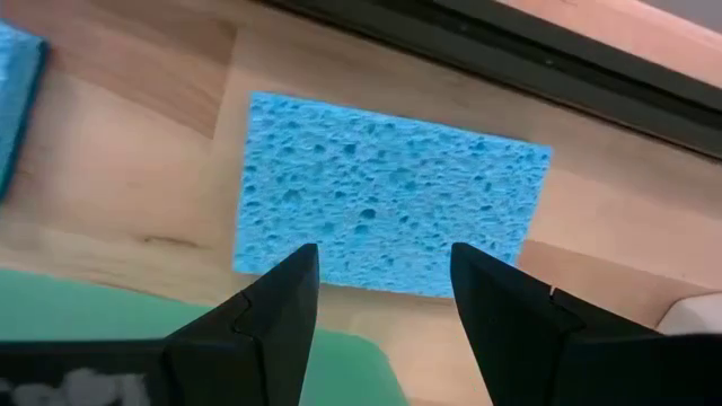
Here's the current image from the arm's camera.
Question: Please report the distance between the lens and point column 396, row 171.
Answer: Point column 396, row 171 sits about 4.9 in away.

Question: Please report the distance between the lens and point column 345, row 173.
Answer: Point column 345, row 173 sits about 4.8 in away.

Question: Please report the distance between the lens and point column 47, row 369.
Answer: Point column 47, row 369 sits about 1.3 in away.

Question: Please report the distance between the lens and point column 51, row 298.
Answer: Point column 51, row 298 sits about 5.5 in away.

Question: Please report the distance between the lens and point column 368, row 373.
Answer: Point column 368, row 373 sits about 6.3 in away.

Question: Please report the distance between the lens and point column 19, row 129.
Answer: Point column 19, row 129 sits about 4.8 in away.

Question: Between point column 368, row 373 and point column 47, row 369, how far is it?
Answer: Just about 5.7 in.

